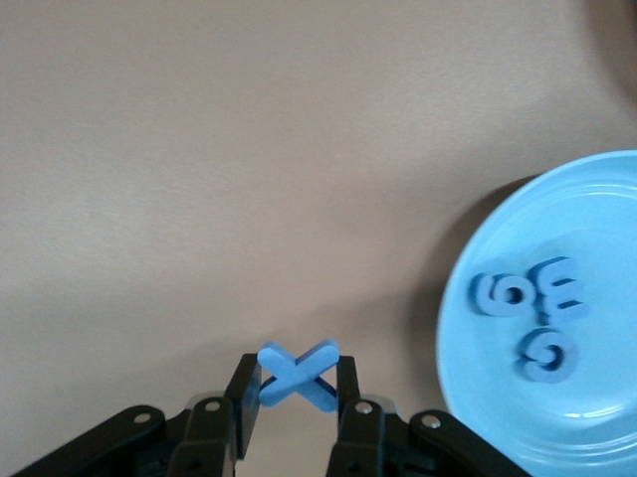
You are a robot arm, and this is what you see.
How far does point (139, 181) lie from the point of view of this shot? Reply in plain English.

Point (139, 181) sits about 21.6 centimeters away.

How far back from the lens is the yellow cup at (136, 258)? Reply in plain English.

I can't tell, because I don't see any yellow cup.

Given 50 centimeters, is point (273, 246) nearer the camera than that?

yes

